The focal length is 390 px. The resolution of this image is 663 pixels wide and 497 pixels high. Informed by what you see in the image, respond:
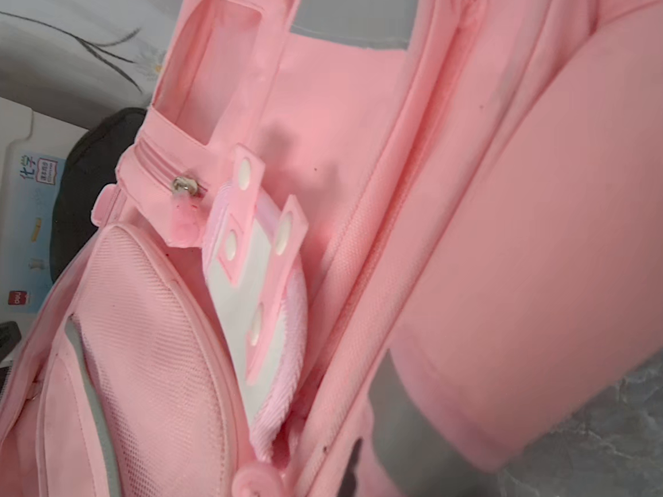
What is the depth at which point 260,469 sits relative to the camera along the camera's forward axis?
0.122 metres

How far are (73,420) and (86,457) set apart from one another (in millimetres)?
26

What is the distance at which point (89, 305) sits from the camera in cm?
24.1

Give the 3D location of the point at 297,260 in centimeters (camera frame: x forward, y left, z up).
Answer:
(12.1, 1.0, -0.3)

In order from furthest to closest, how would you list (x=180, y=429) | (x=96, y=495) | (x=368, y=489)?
(x=96, y=495) > (x=180, y=429) > (x=368, y=489)

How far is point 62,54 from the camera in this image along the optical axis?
1.714 feet

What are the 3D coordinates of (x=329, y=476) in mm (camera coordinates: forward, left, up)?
(107, 0, -58)

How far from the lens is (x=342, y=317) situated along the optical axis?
0.396 feet

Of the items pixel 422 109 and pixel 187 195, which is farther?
pixel 187 195

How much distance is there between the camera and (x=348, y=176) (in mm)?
121

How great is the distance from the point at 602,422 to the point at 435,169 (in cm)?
12.9

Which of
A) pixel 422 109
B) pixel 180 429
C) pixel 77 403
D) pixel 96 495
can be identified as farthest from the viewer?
pixel 77 403

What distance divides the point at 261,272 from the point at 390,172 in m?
0.055

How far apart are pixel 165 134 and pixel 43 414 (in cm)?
16.8

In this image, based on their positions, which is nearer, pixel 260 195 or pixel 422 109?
pixel 422 109

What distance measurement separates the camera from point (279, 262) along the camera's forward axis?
4.87 inches

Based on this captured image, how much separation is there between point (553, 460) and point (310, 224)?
0.142m

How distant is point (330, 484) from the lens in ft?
0.347

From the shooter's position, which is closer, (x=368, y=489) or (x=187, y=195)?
(x=368, y=489)

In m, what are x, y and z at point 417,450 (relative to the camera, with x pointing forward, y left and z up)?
(0.078, -0.018, -0.039)

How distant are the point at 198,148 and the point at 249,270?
0.097 meters

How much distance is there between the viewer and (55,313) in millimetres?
279

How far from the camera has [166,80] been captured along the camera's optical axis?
0.249 metres
